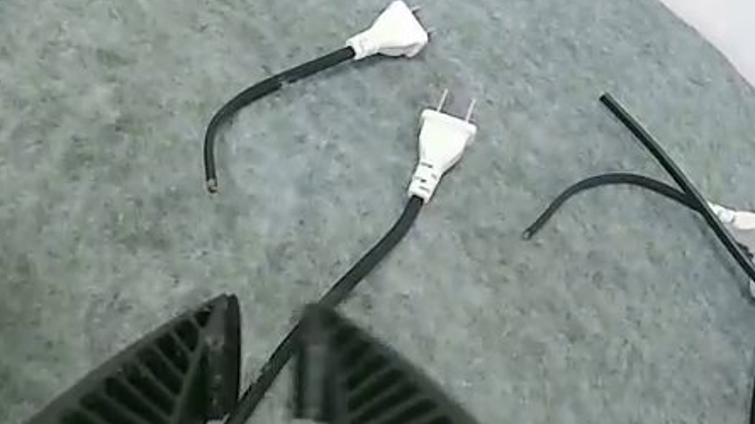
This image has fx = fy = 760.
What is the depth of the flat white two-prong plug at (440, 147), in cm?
31.1
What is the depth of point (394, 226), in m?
0.297
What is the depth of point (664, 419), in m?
0.317
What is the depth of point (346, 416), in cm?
10.0
